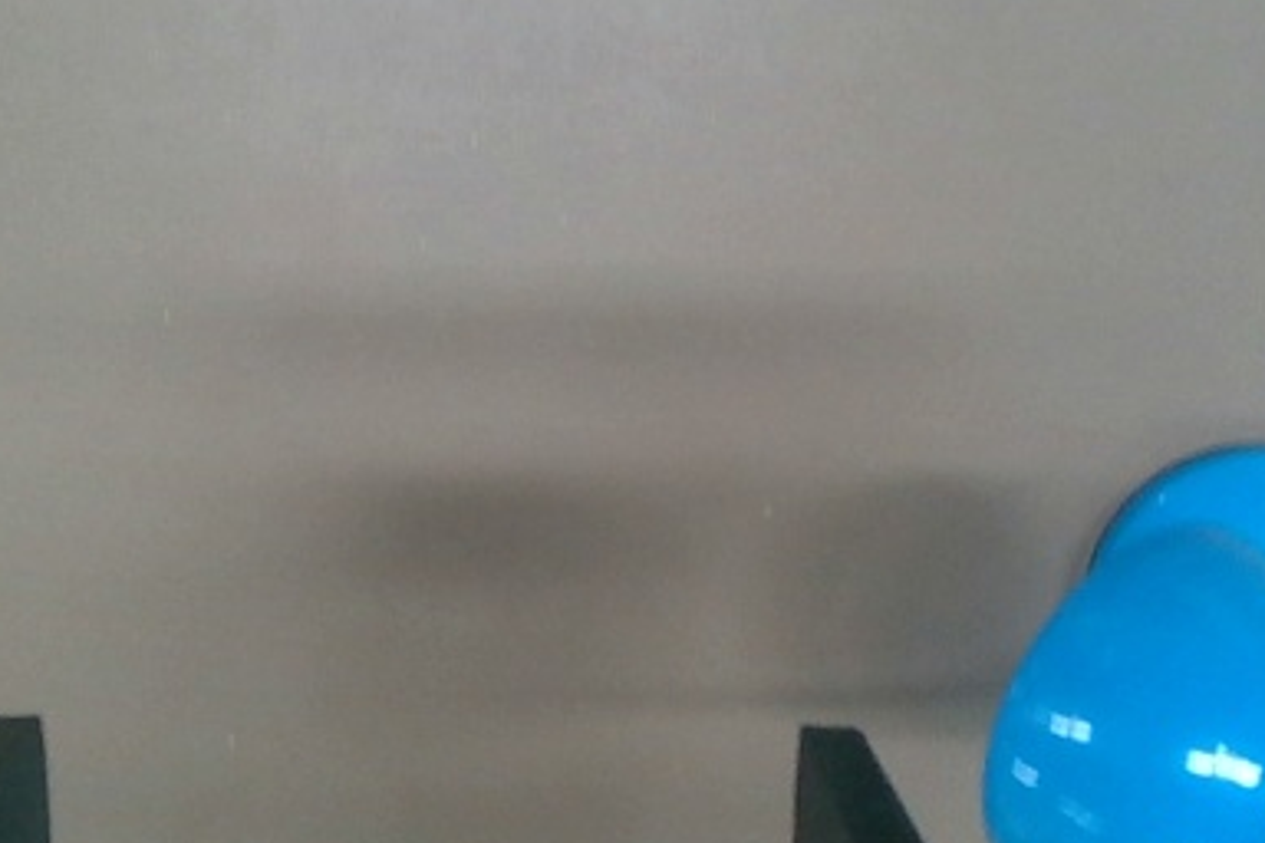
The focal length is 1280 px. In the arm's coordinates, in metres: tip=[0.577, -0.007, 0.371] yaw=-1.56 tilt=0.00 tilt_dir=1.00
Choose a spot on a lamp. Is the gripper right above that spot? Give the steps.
Lamp: pixel (1253, 762)
Going straight down, the gripper lands at: (487, 331)
Error right in the image ~ 0.191 m
Error up in the image ~ -0.076 m
Image right, in the arm's axes = (cos(yaw), sin(yaw)) = (cos(-1.56), sin(-1.56)) = (0.011, -1.000)
Image up, in the arm's axes = (-sin(yaw), cos(yaw)) = (1.000, 0.011)
Move = error right * image right + error up * image up = 0.191 * (0.011, -1.000) + (-0.076) * (1.000, 0.011) = (-0.074, -0.192) m
New position = tip + move = (0.577, -0.007) + (-0.074, -0.192) = (0.503, -0.199) m
Length of the move = sqrt((-0.074)**2 + (-0.192)**2) = 0.206 m
Lined up (within 0.02 m)? 0.206 >= 0.02, so no
